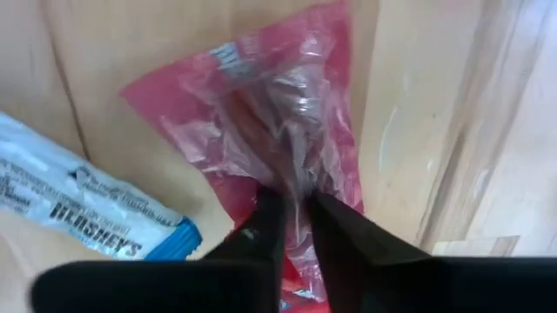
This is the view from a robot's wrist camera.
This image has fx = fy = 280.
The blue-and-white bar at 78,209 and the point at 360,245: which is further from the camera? the blue-and-white bar at 78,209
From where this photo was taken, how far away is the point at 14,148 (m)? approximately 0.080 meters
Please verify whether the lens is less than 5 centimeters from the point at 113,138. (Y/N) N
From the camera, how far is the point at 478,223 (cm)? approximately 12.6 centimeters
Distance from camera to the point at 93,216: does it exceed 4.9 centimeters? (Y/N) Y
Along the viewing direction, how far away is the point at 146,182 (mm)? approximately 98 millimeters
